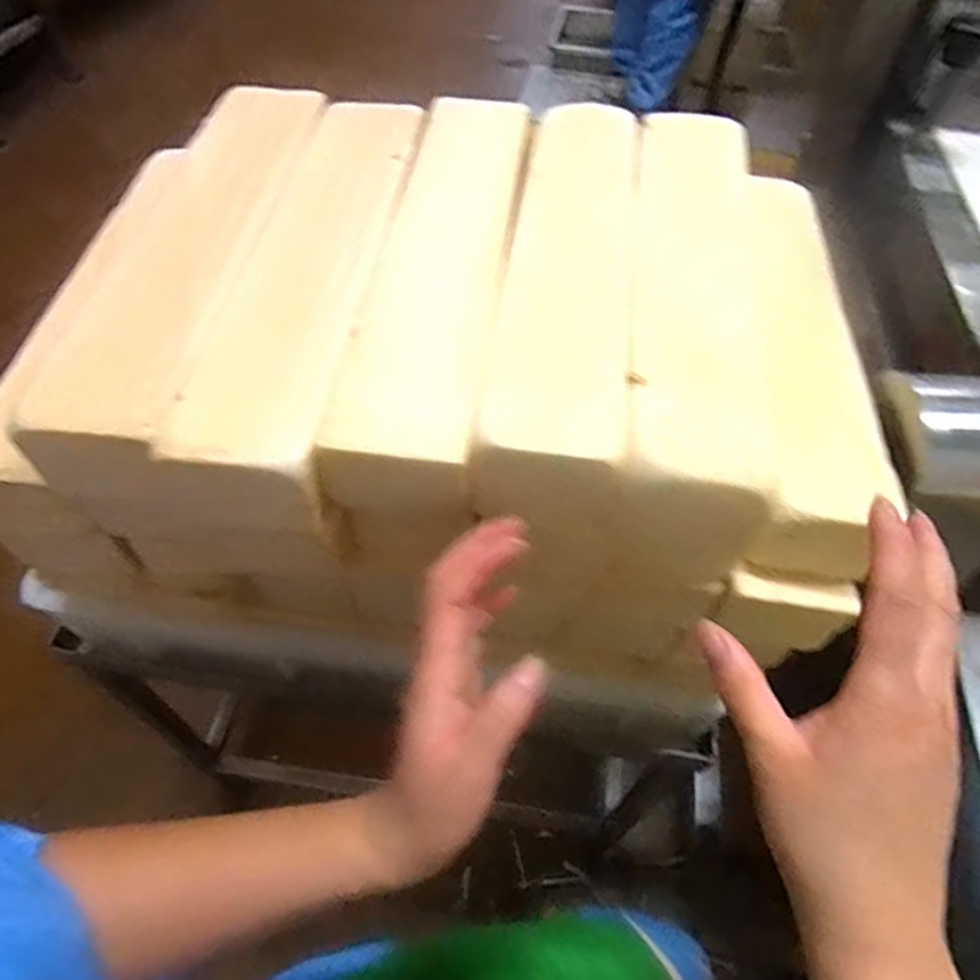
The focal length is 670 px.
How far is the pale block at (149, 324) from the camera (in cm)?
45.0
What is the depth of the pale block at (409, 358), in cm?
44.8
